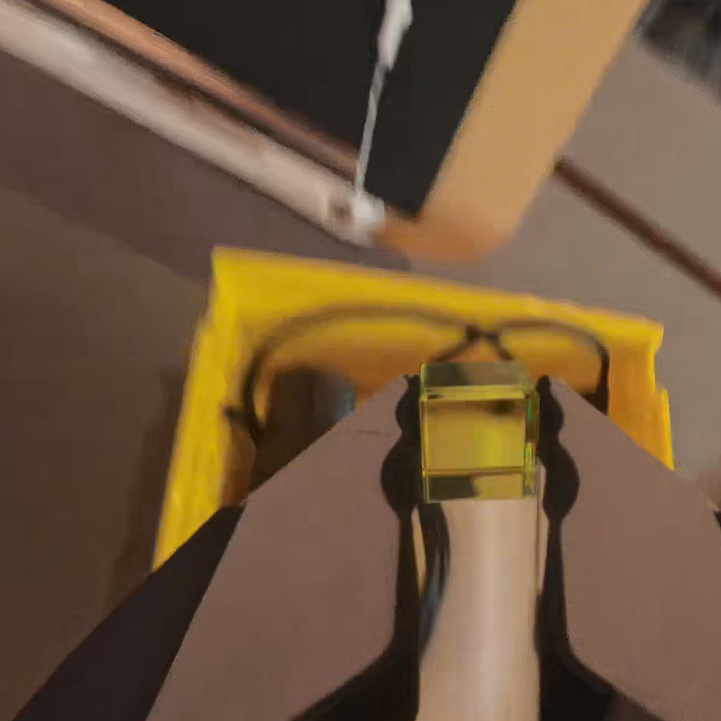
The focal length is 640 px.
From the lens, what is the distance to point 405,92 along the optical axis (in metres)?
0.304

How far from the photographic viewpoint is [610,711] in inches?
2.33

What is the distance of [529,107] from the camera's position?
287mm

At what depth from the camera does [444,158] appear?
1.017 ft

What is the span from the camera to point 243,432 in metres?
0.335

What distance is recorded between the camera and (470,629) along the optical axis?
262mm

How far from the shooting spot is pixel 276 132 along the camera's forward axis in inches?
13.01

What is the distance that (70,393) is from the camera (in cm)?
36.9

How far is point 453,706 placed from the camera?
0.828ft
